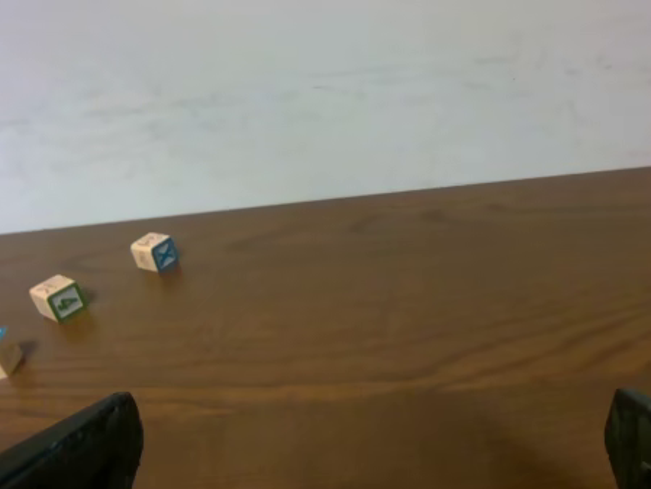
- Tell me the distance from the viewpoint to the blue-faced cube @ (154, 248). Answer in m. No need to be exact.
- 0.48 m, roughly.
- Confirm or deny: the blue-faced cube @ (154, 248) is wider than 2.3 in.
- no
